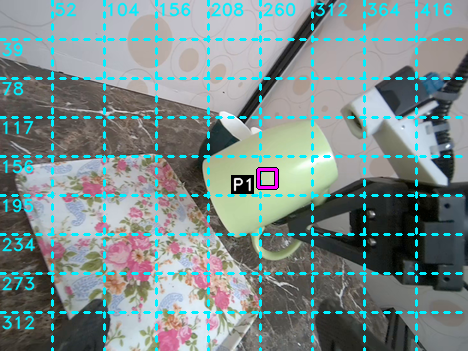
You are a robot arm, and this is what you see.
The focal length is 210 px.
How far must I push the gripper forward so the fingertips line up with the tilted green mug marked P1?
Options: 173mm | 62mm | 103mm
103mm
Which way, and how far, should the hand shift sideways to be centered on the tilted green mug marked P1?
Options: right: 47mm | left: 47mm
right: 47mm
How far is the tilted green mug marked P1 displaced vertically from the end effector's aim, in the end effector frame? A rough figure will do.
up: 15mm
